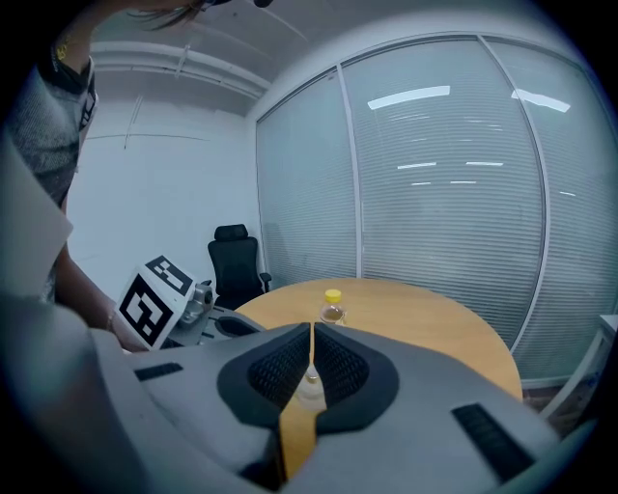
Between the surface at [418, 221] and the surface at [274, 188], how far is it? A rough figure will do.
120 centimetres

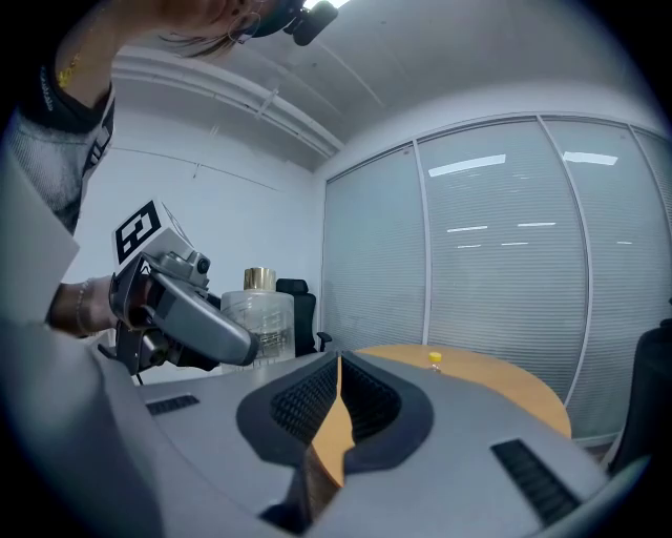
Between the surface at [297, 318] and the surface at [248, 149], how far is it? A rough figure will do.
196 centimetres

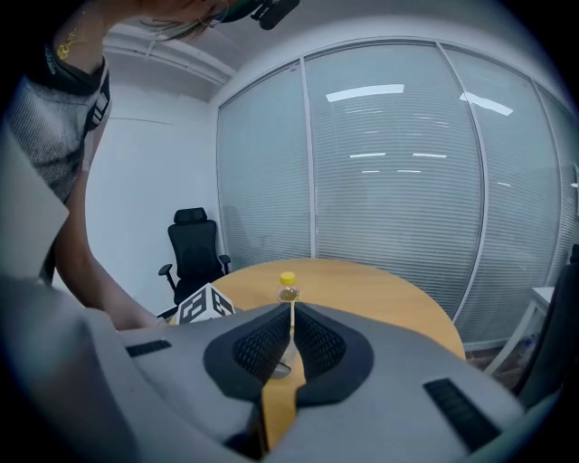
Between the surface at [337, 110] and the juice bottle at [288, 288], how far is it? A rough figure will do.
105 centimetres

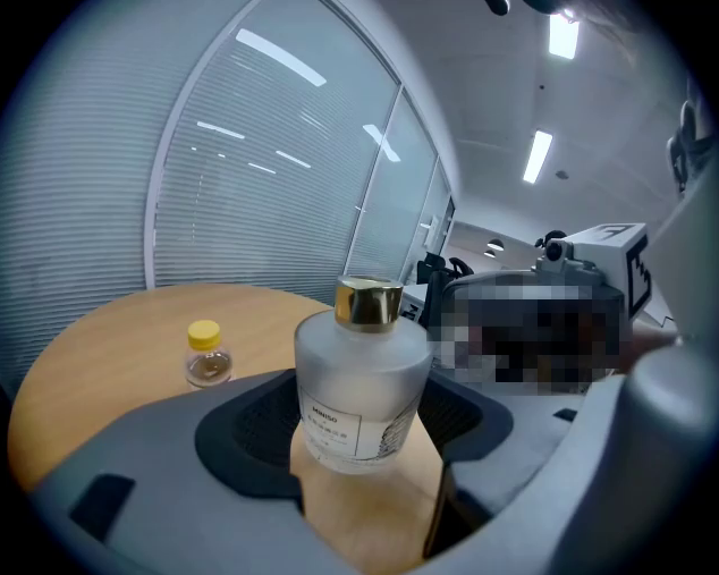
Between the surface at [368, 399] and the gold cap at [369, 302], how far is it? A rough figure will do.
4 centimetres

